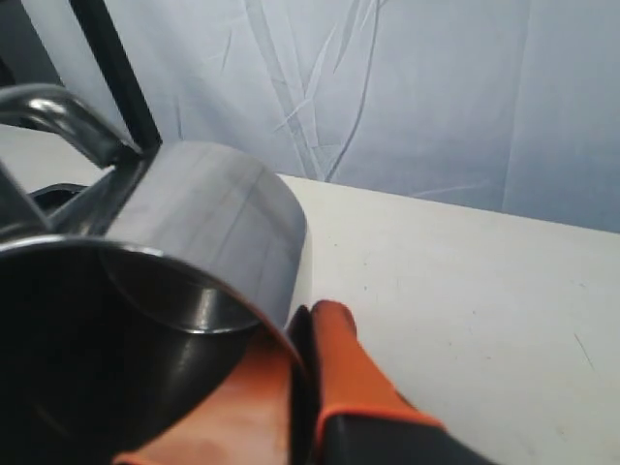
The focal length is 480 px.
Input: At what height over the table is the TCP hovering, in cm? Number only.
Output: 25.4
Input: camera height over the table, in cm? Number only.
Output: 35.5
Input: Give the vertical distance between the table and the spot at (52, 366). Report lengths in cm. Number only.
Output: 25.1
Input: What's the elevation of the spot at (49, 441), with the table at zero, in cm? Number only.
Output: 24.2
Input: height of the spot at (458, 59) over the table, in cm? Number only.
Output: 12.7
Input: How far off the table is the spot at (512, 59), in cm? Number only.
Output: 13.0
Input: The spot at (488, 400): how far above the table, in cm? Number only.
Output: 0.0
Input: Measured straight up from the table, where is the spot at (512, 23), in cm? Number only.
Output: 16.6
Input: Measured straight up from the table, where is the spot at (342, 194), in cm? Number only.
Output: 0.0
